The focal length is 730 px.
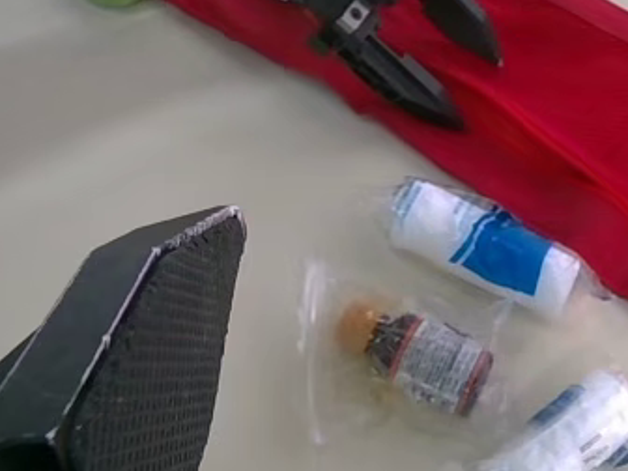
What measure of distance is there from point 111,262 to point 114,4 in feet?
1.21

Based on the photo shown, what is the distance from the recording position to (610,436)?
0.26 meters

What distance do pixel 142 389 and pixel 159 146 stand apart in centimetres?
29.2

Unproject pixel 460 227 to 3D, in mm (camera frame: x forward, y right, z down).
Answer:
(306, 63, -4)

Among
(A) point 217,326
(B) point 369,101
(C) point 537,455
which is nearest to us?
(A) point 217,326

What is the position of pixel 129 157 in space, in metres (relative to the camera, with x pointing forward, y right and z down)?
(0.348, -0.085, -0.037)

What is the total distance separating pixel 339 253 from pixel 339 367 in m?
0.06

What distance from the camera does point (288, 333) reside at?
29.7cm

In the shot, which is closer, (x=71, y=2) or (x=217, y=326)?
(x=217, y=326)

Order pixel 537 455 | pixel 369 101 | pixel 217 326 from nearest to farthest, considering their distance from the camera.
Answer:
pixel 217 326, pixel 537 455, pixel 369 101

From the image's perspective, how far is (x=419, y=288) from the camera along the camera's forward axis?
0.31m

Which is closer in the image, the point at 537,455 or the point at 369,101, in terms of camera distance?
the point at 537,455

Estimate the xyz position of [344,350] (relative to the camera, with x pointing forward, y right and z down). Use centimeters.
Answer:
(29.4, 1.3, 4.6)

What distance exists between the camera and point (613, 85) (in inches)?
15.30

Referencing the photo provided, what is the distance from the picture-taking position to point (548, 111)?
0.38 meters

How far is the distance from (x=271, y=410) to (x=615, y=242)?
175 millimetres

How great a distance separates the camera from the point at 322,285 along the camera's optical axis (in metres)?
0.31

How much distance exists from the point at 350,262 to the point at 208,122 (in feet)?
0.35

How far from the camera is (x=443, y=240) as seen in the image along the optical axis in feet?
1.01

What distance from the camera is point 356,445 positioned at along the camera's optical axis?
27.2 cm

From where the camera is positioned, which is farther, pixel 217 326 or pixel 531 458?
pixel 531 458

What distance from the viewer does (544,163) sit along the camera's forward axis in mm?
355

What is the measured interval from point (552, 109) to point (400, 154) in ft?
0.30
